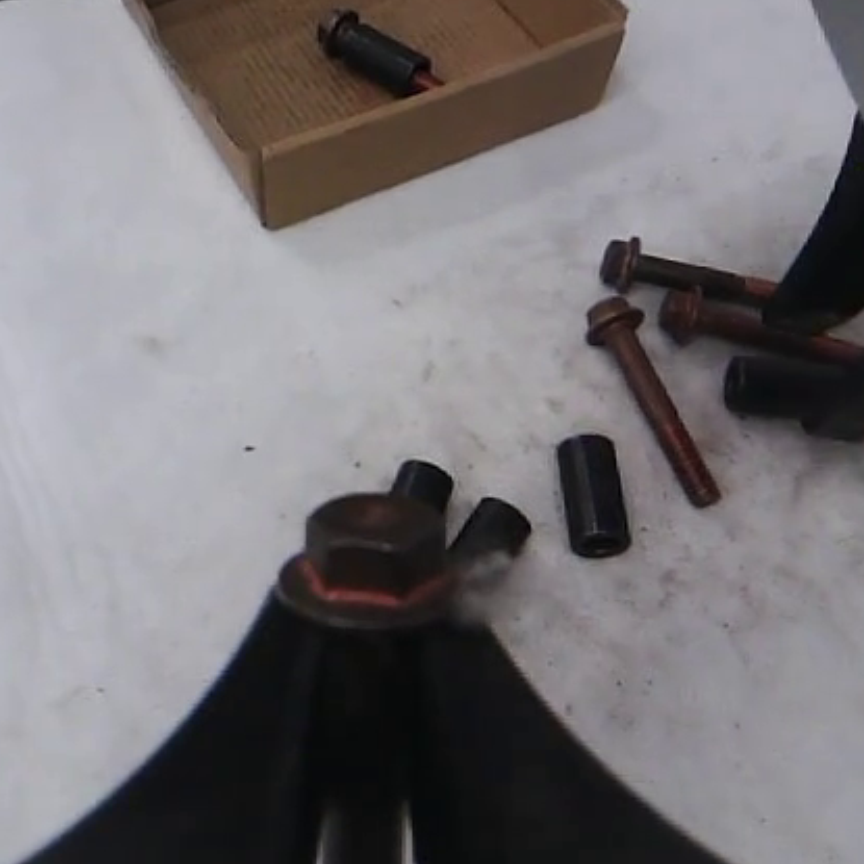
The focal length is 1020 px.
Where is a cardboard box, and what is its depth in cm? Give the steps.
Position in the image: (411, 125)
Edges: (171, 73), (611, 73)
Size in pixels = 611 − 171 = 440 px
Physical size ≈ 16.9 cm
Depth = focal length × physical size ÷ size in pixels = 1020 × 16.9 ÷ 440 = 39.2 cm
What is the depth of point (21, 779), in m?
0.273
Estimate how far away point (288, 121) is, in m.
0.413
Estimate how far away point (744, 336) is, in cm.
34.7
